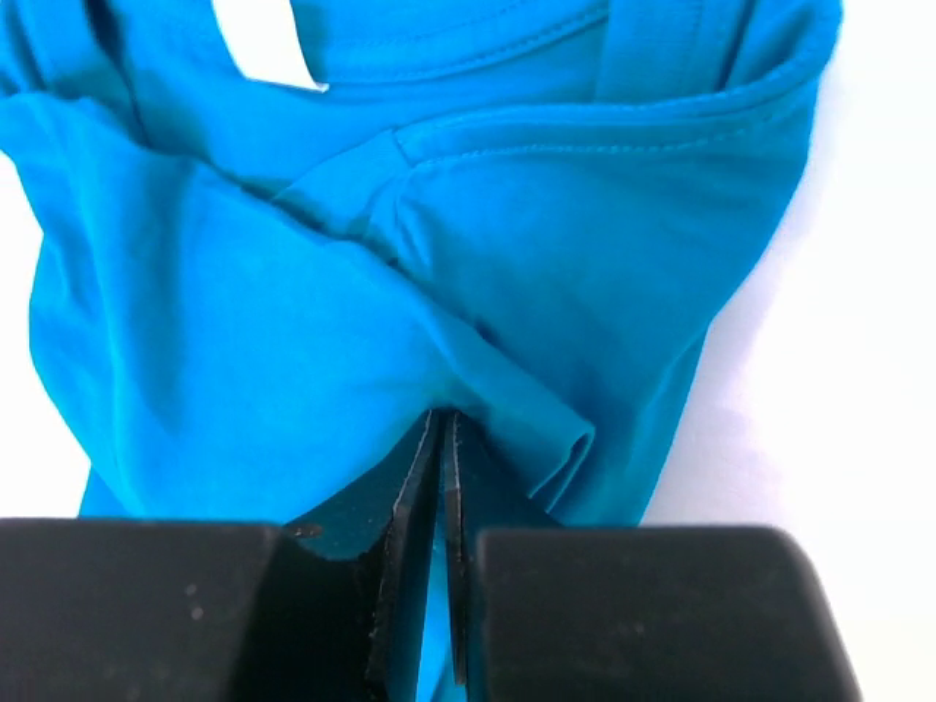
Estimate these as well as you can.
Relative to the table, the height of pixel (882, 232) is 0 mm.
